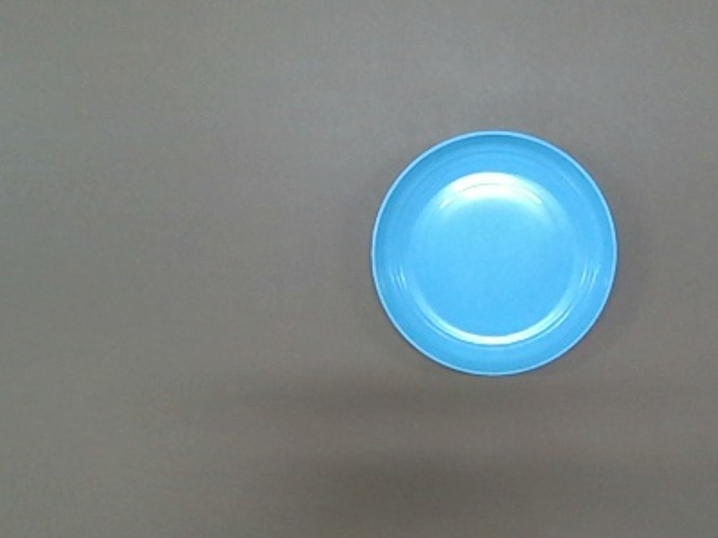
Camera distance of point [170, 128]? approximately 60.9cm
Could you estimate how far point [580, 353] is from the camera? approximately 57.5cm
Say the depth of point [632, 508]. approximately 57.6cm
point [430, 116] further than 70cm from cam no
